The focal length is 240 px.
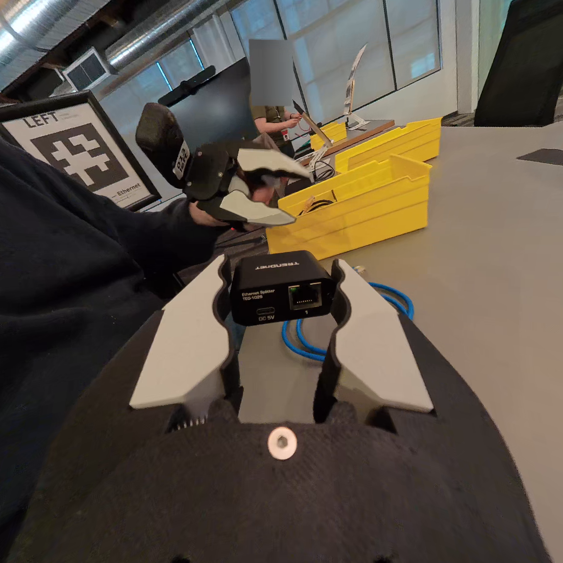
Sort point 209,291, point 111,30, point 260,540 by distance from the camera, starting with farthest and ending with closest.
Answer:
point 111,30, point 209,291, point 260,540

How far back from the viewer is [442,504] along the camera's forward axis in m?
0.042

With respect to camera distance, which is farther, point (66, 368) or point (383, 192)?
point (383, 192)

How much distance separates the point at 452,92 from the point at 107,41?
5.653 m

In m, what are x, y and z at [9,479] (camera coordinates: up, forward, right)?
(-0.153, 0.182, -0.210)

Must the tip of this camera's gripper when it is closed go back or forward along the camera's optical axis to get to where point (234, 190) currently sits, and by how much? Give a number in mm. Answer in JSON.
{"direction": "forward", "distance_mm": 131}

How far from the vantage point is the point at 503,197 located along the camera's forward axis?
1.320ft

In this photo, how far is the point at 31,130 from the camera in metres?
0.582

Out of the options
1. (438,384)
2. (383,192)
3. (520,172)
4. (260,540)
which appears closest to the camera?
(260,540)

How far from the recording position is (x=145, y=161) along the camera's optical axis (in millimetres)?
4634

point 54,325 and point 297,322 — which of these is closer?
point 54,325

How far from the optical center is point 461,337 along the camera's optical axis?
0.234m

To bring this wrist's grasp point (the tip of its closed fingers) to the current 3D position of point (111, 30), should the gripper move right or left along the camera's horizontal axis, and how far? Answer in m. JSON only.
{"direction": "left", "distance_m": 2.530}

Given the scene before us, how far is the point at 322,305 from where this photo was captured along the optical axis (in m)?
0.121

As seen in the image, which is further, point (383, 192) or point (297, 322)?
point (383, 192)

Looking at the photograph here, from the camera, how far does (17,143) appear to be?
56.9 centimetres

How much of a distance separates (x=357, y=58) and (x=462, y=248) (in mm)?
2362

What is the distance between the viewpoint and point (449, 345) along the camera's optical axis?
23.2cm

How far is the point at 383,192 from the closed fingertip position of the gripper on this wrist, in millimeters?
310

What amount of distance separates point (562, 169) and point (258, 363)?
59.2 centimetres

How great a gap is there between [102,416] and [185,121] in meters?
4.229

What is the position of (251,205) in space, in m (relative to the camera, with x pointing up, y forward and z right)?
(0.089, 0.277, -0.035)

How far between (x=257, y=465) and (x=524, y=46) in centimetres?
161.5

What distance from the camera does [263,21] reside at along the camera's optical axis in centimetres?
383.6

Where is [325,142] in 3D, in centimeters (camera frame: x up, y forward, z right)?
(79.5, 134.6, 25.0)

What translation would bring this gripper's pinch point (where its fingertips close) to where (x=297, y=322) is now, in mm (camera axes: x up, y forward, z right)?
(-72, 182, 22)

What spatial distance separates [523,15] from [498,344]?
151.7 cm
